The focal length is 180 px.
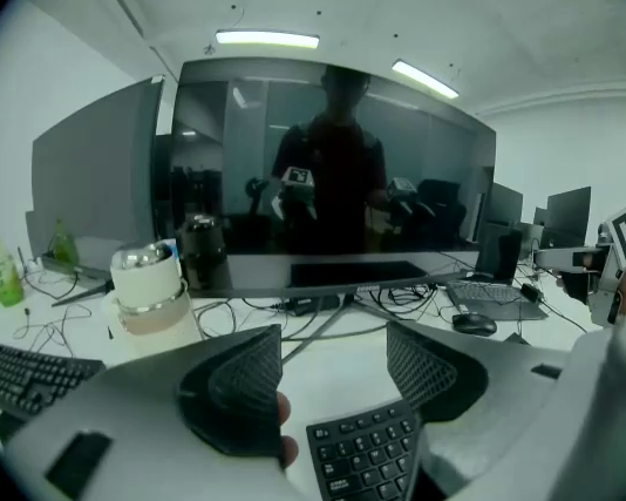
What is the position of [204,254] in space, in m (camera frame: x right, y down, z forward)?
(-0.165, 0.007, 0.253)

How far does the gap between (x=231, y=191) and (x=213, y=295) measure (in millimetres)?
159

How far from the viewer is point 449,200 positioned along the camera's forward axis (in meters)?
0.271

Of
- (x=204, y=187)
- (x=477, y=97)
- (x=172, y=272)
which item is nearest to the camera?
(x=172, y=272)

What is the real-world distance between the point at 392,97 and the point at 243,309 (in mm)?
502

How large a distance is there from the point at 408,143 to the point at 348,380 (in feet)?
1.261

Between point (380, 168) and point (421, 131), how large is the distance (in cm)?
10.5

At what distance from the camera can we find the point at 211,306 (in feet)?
1.278

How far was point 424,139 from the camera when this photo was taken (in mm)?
228

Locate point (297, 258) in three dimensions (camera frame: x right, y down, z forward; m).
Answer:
(-0.025, 0.013, 0.276)

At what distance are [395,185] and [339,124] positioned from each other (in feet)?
0.421

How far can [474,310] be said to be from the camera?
340 millimetres

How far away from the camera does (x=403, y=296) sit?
1.492ft

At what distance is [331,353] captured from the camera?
0.285 metres

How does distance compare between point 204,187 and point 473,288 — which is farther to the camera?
point 473,288

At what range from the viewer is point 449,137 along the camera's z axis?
0.753 ft

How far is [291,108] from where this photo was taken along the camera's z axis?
0.648ft

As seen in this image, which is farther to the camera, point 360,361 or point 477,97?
point 477,97

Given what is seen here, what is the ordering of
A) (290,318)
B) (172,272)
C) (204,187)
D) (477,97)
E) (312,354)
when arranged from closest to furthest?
(172,272)
(204,187)
(312,354)
(290,318)
(477,97)

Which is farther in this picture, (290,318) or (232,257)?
(290,318)

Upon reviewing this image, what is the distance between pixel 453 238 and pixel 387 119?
0.268 metres

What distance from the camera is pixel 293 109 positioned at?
0.651 feet

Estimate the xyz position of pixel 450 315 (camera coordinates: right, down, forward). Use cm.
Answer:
(33.7, 16.9, 35.4)
